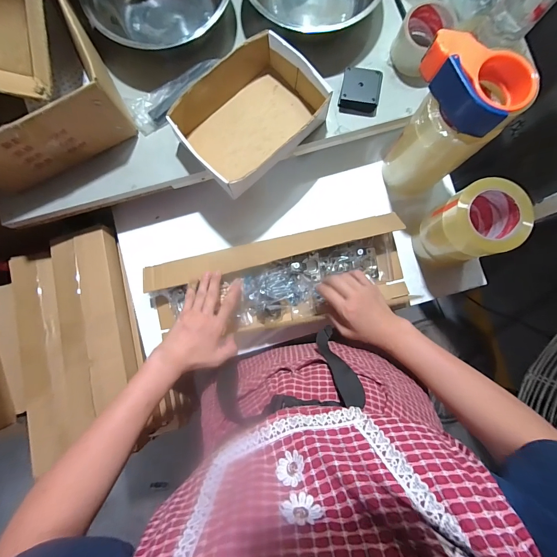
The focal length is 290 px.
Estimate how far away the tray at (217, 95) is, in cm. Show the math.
Endpoints: (197, 160), (307, 60)
Physical size ≈ 25.1 cm
Apparent size = √((307 − 197)² + (160 − 60)²) = 149 px
Depth = focal length × physical size ÷ apparent size = 290 × 25.1 ÷ 149 = 48.9 cm
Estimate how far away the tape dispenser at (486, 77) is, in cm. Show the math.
Endpoints: (422, 59), (531, 105)
Physical size ≈ 15.8 cm
Apparent size = √((531 − 422)² + (105 − 59)²) = 118 px
Depth = focal length × physical size ÷ apparent size = 290 × 15.8 ÷ 118 = 38.8 cm
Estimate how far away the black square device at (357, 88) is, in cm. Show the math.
Endpoints: (364, 68), (357, 114)
Physical size ≈ 8.3 cm
Apparent size = √((364 − 357)² + (114 − 68)²) = 47 px
Depth = focal length × physical size ÷ apparent size = 290 × 8.3 ÷ 47 = 51.2 cm
